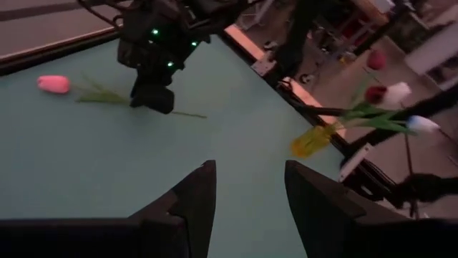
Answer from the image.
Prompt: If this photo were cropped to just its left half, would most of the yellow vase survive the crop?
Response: no

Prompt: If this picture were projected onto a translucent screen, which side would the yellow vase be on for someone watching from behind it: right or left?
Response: left

